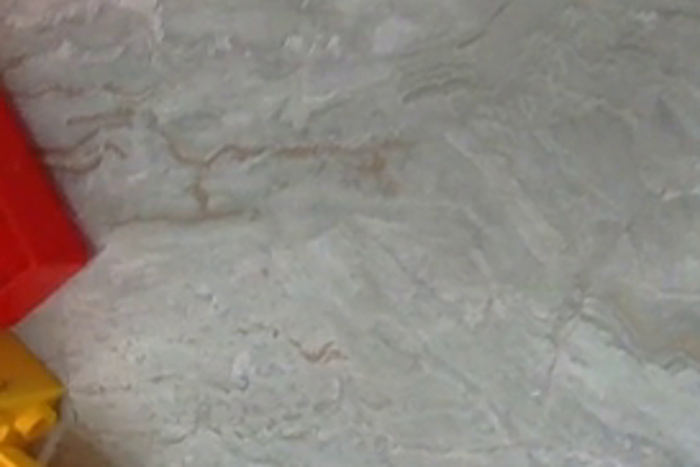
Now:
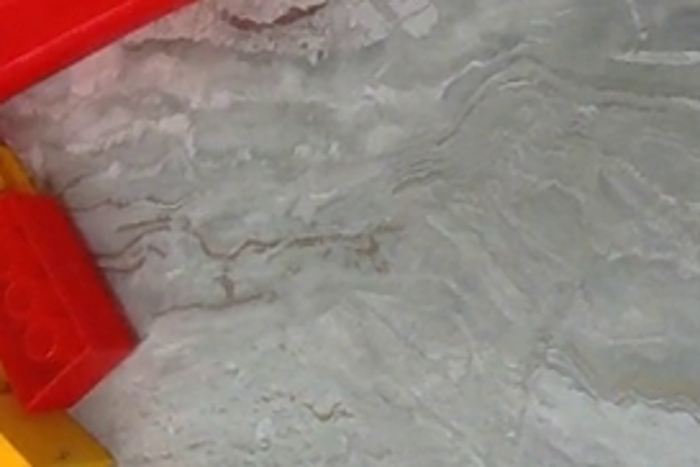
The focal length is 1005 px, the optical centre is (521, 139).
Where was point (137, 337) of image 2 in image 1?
[91, 249]
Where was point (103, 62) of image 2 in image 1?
out of view
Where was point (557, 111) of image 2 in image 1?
[610, 17]
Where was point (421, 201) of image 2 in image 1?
[438, 114]
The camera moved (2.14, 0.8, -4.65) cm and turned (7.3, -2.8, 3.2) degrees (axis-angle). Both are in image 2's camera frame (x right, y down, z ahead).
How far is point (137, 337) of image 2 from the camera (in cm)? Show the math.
Match in image 1: (91, 249)
Lens distortion: small
Without the rotation = (91, 249) rotated by (-7.3, 2.8, -3.2) degrees = (149, 400)
Shift in y = 400 - 337 = 63 px
Pixels from centre = 400 - 139 = 261 px
Depth = (focal length · move down - pixels from centre · move ahead) / shift = (1005 · 0.8 - 261 · (-4.65)) / 63 = (804 - (-1213.65)) / 63 = 2017.65 / 63 = 32.0 cm
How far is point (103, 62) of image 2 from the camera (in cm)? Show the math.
Match in image 1: out of view, so can't triangulate
Depth ≈ 34.6 cm
